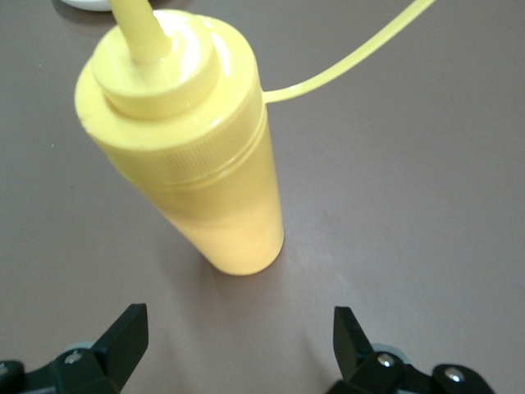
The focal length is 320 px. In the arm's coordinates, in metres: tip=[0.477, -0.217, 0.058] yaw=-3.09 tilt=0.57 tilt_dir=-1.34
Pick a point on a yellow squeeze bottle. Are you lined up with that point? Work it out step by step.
Yellow squeeze bottle: pixel (170, 98)
Spot straight below the gripper: (260, 323)
Gap right in the picture: about -0.002 m
Gap up in the picture: about 0.047 m
Picture right, in the arm's axes = (cos(yaw), sin(yaw)) = (cos(-3.09), sin(-3.09)) = (-0.999, -0.052)
Picture up, in the arm's axes = (-sin(yaw), cos(yaw)) = (0.052, -0.999)
Move = gap right * picture right + gap up * picture up = -0.002 * (-0.999, -0.052) + 0.047 * (0.052, -0.999) = (0.004, -0.047) m
New position = tip + move = (0.477, -0.217) + (0.004, -0.047) = (0.481, -0.264) m
Length of the move = sqrt(0.004^2 + (-0.047)^2) = 0.047 m
Lined up (within 0.02 m)? 0.047 >= 0.02, so no
